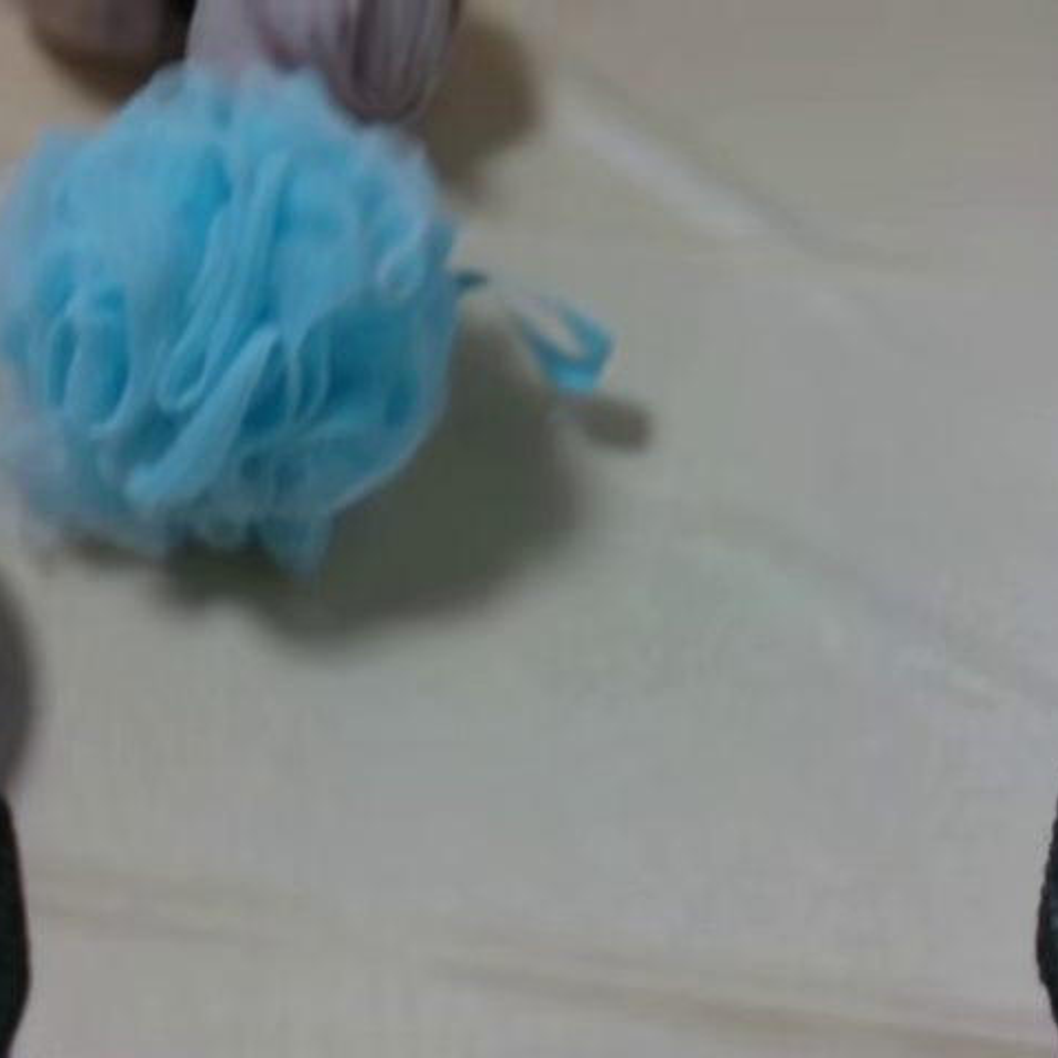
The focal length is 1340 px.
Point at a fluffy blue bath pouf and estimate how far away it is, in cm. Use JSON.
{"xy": [201, 303], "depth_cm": 33.6}
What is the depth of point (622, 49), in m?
0.539
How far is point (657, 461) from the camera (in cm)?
44.2
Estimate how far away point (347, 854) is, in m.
0.367
